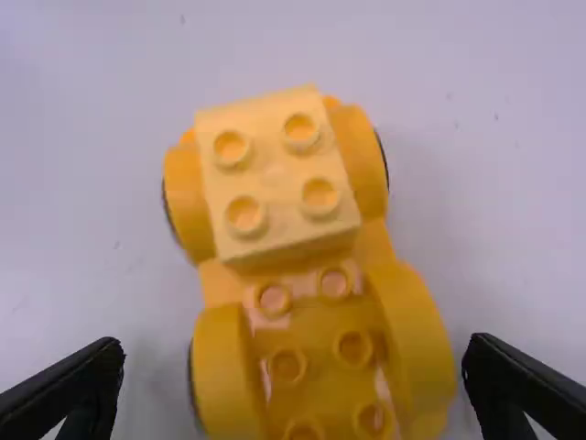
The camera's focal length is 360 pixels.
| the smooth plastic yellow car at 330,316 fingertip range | 1.7 cm |
